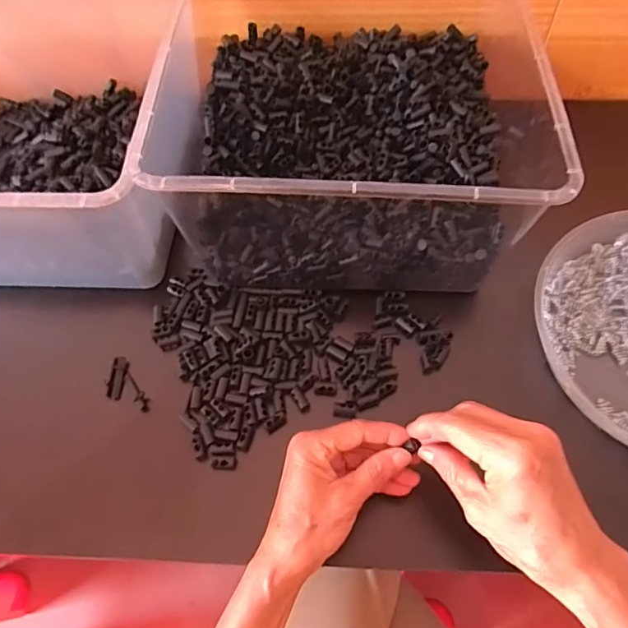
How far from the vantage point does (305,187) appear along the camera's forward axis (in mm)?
316

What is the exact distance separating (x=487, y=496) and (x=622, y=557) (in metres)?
0.078

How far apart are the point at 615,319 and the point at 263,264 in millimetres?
305

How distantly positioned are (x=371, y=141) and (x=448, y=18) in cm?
15.7

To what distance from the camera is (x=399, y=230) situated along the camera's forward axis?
1.326 ft

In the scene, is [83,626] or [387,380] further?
[83,626]

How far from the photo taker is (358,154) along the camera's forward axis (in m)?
0.452

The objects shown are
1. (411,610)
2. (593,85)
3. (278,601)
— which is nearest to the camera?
(278,601)

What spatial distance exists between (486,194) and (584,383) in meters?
0.187

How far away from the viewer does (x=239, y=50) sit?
0.497m

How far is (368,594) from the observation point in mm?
435

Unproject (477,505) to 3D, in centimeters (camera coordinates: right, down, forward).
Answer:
(9.4, 11.0, 27.3)

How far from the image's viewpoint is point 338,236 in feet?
1.359

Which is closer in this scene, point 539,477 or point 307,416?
point 539,477

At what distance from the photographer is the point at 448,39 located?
492mm

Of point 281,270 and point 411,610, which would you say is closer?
point 281,270

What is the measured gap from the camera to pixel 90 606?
1001mm

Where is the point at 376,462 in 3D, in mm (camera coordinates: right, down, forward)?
(42, 99, 322)

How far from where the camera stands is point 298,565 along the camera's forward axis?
0.959ft

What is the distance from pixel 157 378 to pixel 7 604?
906mm

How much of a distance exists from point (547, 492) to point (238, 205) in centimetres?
34.1

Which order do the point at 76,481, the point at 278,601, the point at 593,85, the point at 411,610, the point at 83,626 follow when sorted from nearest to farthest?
the point at 278,601 → the point at 76,481 → the point at 411,610 → the point at 593,85 → the point at 83,626

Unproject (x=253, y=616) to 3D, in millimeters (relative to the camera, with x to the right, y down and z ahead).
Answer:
(-36, 180, 286)
